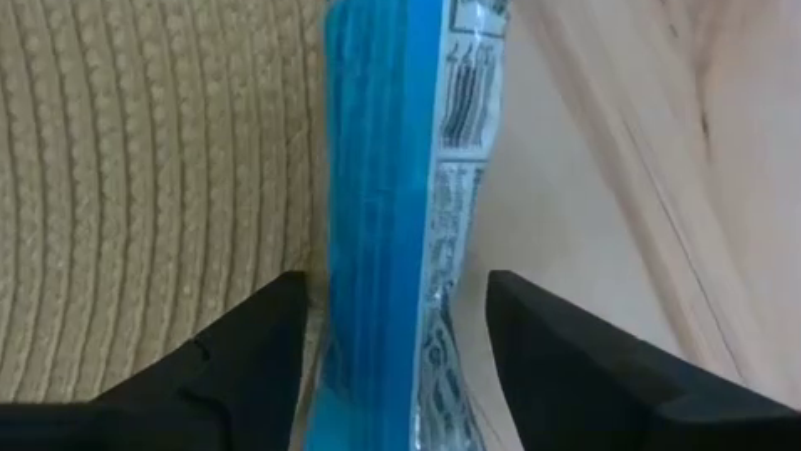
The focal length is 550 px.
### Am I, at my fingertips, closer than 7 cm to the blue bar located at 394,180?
yes

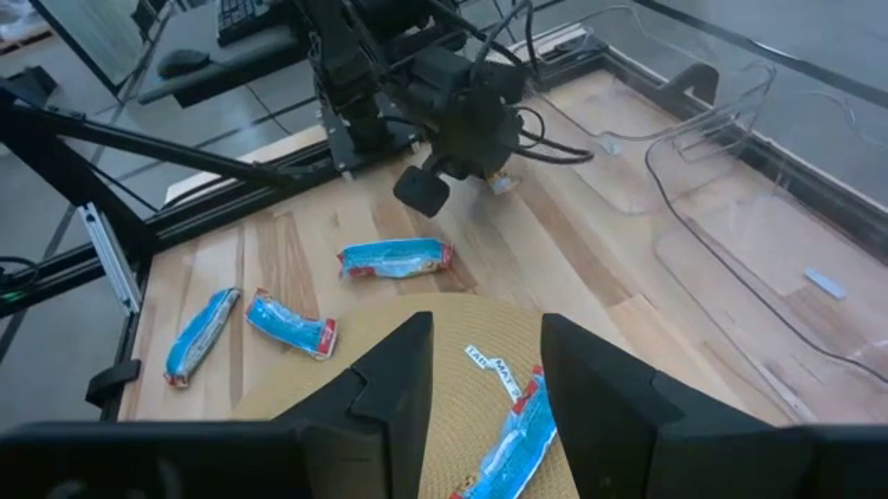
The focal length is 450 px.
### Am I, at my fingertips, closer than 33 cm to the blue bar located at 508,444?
yes

